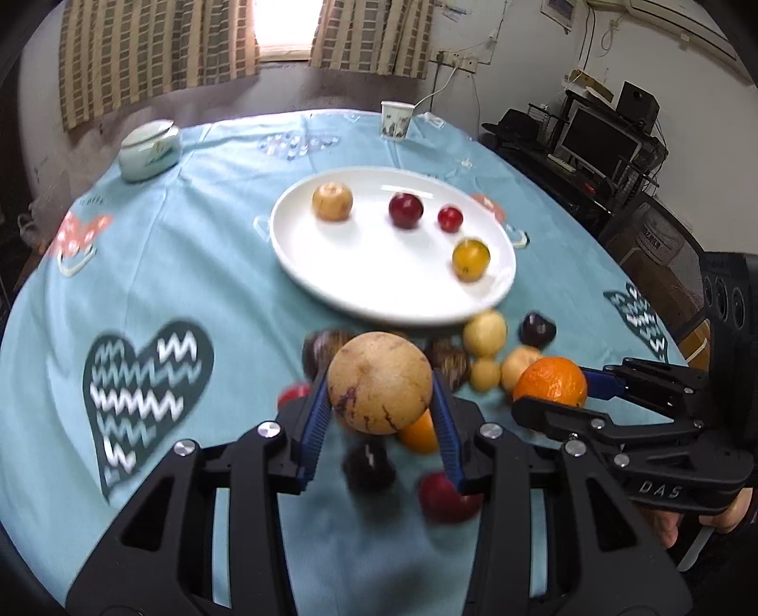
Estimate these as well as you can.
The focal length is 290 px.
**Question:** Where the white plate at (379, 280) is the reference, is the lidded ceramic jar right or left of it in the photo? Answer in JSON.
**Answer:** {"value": "left"}

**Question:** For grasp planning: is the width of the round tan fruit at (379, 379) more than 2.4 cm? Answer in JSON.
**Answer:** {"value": true}

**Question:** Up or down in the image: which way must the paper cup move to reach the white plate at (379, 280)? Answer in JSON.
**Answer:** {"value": "down"}

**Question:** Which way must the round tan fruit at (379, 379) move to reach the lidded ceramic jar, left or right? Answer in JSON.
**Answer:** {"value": "left"}

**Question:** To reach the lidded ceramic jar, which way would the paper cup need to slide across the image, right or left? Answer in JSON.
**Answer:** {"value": "left"}

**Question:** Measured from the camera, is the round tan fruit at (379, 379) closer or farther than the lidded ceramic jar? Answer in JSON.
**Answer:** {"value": "closer"}

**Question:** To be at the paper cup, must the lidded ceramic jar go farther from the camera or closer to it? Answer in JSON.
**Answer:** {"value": "farther"}

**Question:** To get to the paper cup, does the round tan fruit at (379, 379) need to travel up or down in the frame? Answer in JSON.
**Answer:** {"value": "up"}

